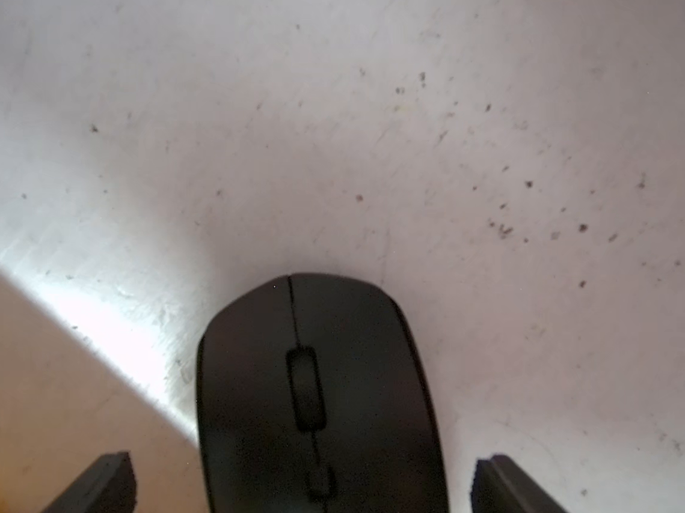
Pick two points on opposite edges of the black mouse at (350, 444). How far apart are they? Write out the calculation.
Actual size ~ 5.5 cm
Edges: (203, 467), (437, 431)
Size in the image = sqrt((437 - 203)**2 + (467 - 431)**2) = 237 px
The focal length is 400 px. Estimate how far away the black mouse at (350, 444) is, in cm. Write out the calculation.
Depth = focal length * actual size / size in the image = 400 * 5.5 / 237 = 9.3 cm
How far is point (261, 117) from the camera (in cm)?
10.4
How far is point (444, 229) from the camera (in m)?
0.110
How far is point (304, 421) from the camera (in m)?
0.091
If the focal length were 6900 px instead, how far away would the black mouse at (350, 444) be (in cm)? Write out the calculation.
Depth = focal length * actual size / size in the image = 6900 * 5.5 / 237 = 160.1 cm
